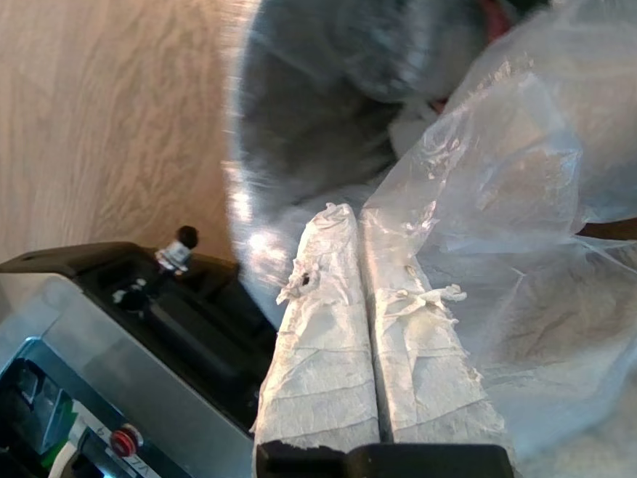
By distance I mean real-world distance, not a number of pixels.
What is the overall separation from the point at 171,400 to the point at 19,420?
32.9cm

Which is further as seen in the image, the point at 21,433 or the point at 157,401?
the point at 21,433

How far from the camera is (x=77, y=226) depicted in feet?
2.392

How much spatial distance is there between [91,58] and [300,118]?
0.503 metres

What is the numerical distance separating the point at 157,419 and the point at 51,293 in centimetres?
13.9

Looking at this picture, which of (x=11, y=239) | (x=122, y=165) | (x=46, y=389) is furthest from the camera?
(x=11, y=239)

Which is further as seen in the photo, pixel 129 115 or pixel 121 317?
pixel 129 115

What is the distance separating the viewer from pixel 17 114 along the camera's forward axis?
70.4 centimetres

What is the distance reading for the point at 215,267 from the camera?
0.554 m

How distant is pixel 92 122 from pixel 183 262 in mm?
341

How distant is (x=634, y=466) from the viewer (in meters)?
0.471

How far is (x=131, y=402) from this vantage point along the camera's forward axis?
1.294 ft

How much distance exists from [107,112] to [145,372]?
0.401m

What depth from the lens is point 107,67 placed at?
1.979 ft

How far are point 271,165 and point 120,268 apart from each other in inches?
10.13

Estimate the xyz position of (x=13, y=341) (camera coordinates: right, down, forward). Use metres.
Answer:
(-0.293, 0.098, 0.444)

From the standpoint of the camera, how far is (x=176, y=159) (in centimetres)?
60.1

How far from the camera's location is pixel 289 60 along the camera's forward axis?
0.208 m

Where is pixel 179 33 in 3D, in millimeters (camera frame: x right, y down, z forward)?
(-162, -239, 547)

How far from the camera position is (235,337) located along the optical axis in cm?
41.5

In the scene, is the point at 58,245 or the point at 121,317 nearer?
the point at 121,317

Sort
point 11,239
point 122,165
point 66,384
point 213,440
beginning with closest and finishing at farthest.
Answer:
point 213,440, point 66,384, point 122,165, point 11,239

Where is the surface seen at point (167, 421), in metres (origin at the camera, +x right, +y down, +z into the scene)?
(-0.125, 0.151, 0.382)
